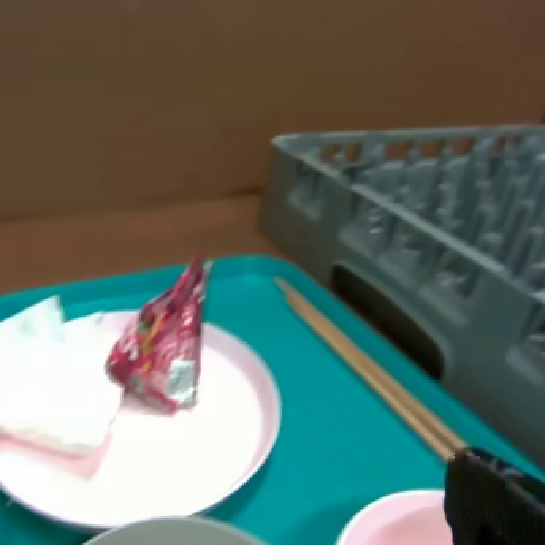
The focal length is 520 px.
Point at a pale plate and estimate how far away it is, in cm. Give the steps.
Pixel: (175, 461)
Edges: (14, 500), (276, 387)
Apparent size = sqrt((276 - 14)^2 + (500 - 387)^2) = 285 px
Real size: about 16.9 cm
Depth = focal length * real size / apparent size = 520 * 16.9 / 285 = 30.8 cm
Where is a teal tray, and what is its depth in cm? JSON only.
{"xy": [347, 458], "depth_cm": 31.9}
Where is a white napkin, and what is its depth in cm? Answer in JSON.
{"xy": [45, 395], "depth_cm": 30.4}
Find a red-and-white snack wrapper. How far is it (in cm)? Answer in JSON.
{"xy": [154, 363], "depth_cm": 34.4}
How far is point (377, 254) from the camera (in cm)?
44.3
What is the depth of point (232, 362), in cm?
37.5
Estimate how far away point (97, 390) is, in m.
0.313
